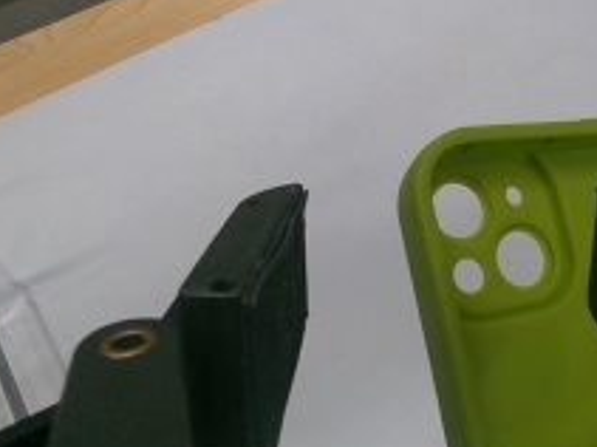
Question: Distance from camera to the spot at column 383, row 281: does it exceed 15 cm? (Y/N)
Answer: Y.

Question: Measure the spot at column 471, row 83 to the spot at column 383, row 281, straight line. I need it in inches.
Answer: 5.5

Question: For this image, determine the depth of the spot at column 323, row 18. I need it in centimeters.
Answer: 39.0

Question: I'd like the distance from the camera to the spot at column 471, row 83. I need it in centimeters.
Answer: 34.3

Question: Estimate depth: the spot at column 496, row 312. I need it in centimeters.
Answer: 14.2

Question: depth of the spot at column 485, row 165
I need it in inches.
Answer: 6.3

